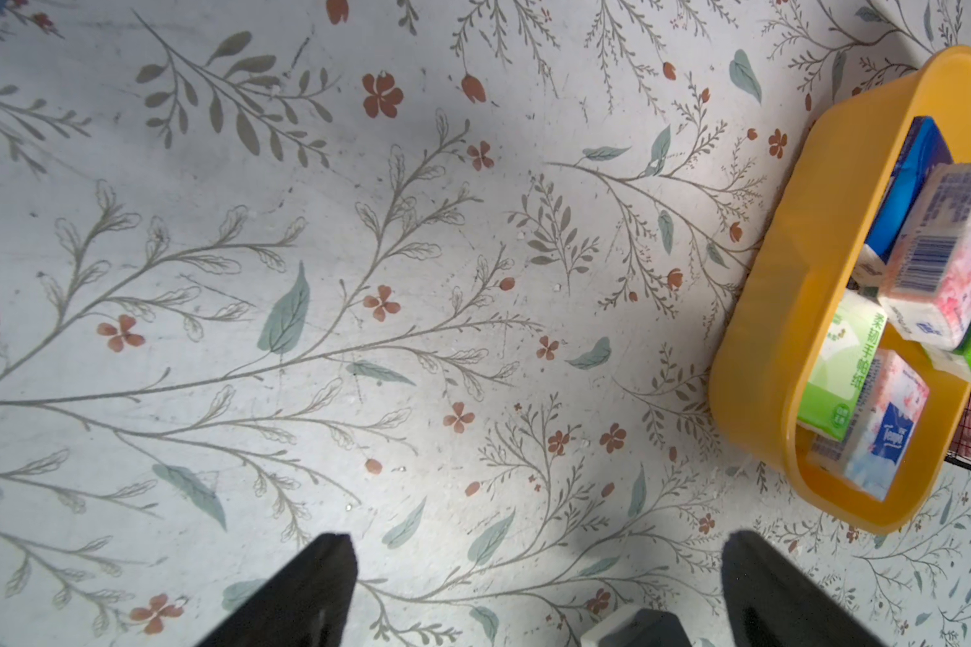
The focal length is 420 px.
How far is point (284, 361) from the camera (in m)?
0.17
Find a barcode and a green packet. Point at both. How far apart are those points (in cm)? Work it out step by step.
Barcode: at (922, 269), depth ≈ 20.3 cm
Green packet: at (860, 319), depth ≈ 21.6 cm
Gap across the image ≈ 3.0 cm
Depth gap = 21.6 - 20.3 = 1.3 cm
Straight-line distance = sqrt(gap across the image^2 + depth gap^2) = sqrt(3.0^2 + 1.3^2) = 3.3 cm
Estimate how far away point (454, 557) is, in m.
0.21
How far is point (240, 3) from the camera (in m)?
0.15
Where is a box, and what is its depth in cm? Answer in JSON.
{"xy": [955, 231], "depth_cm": 20.0}
